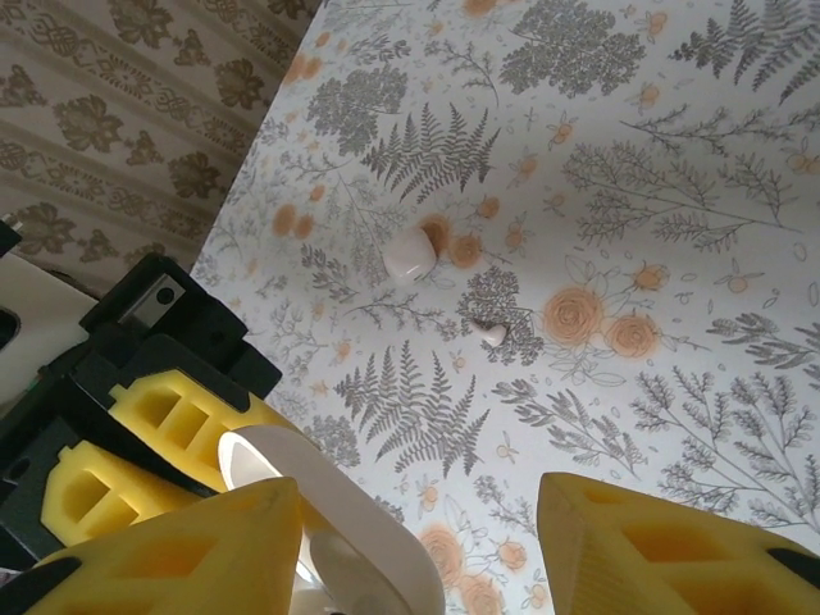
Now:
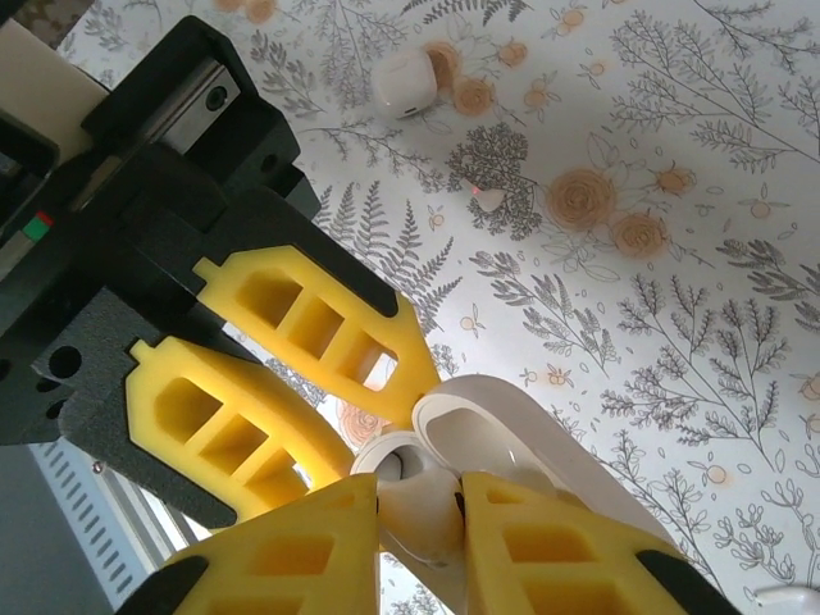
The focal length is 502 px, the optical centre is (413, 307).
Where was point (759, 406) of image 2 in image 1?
[802, 485]
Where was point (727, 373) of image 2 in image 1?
[757, 455]
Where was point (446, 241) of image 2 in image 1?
[470, 380]
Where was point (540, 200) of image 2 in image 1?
[538, 325]
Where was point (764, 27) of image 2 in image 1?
[687, 125]
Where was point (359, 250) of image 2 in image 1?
[403, 403]
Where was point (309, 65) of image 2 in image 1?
[342, 260]
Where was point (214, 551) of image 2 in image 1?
on the gripper
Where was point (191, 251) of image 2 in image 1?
moved
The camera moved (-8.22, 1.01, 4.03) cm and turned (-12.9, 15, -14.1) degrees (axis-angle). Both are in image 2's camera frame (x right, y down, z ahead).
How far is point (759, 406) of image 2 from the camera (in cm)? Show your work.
In image 1: (802, 485)
Lens distortion: small
Corrected for the turn = (802, 485) rotated by (12.9, -15, 14.1) degrees = (578, 408)
Parallax in x = 578 - 759 = -181 px
Pixels from centre = 578 - 413 = 165 px
Depth = (focal length * move right - pixels from centre * move ahead) / parallax = (502 * (-8.22) - 165 * 4.03) / (-181) = (-4126.44 - 664.95) / (-181) = -4791.39 / (-181) = 26.5 cm
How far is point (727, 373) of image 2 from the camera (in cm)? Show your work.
In image 1: (757, 455)
Lens distortion: small
Corrected for the turn = (757, 455) rotated by (12.9, -15, 14.1) degrees = (555, 380)
Parallax in x = 555 - 727 = -172 px
Pixels from centre = 555 - 413 = 142 px
Depth = (focal length * move right - pixels from centre * move ahead) / parallax = (502 * (-8.22) - 142 * 4.03) / (-172) = (-4126.44 - 572.26) / (-172) = -4698.7 / (-172) = 27.3 cm
